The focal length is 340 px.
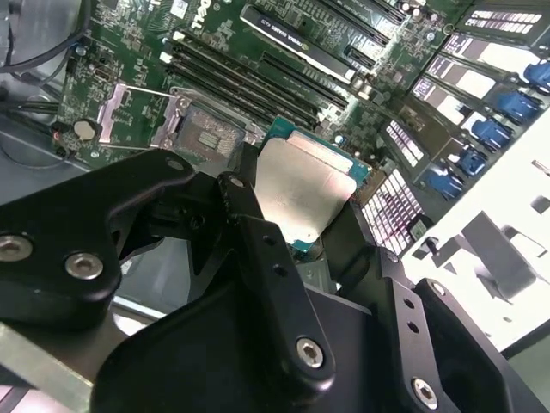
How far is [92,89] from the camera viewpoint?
32.2 centimetres

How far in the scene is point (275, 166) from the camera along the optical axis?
0.136 m

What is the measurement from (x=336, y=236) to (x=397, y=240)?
13.3 centimetres

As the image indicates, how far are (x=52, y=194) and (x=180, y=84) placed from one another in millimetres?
273

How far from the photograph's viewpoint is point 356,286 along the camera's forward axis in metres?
0.115

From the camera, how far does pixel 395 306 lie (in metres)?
0.088

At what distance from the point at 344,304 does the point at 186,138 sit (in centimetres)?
28.9

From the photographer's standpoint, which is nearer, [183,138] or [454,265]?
[183,138]

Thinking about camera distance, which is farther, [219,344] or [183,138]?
[183,138]

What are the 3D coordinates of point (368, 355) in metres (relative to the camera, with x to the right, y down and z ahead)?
(0.022, 0.035, 0.078)

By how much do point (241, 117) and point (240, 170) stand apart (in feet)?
0.718

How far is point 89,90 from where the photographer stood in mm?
323

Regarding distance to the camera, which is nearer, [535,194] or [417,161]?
[417,161]

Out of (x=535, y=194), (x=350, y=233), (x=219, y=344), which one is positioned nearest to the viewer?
(x=219, y=344)

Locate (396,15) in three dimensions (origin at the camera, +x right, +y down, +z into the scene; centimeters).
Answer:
(10.3, -15.8, 28.2)

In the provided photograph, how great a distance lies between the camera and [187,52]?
11.75 inches

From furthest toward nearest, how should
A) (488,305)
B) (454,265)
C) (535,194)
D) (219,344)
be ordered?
(488,305) > (454,265) > (535,194) > (219,344)

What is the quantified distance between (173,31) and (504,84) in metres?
0.258

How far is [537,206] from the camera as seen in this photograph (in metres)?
0.389

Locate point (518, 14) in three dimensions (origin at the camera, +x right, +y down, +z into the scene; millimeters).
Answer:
(160, -125, 221)

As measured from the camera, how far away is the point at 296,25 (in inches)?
11.33

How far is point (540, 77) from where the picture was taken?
193mm

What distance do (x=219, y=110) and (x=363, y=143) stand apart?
0.147 metres
